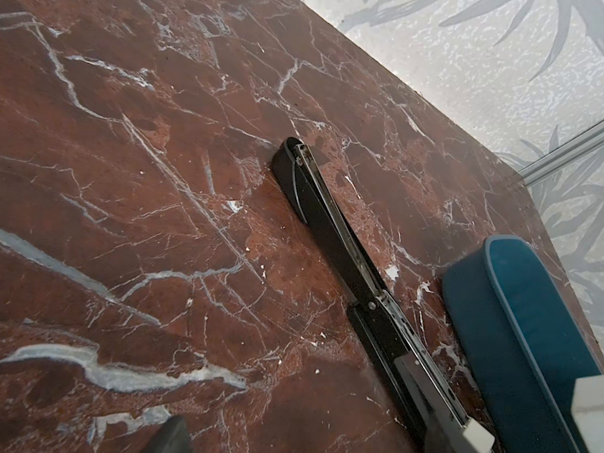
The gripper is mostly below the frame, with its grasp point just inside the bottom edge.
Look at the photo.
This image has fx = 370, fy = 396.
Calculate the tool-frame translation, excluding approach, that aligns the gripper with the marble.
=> Slide 6.1 inches to the left and 2.3 inches up.
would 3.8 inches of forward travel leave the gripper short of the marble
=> yes
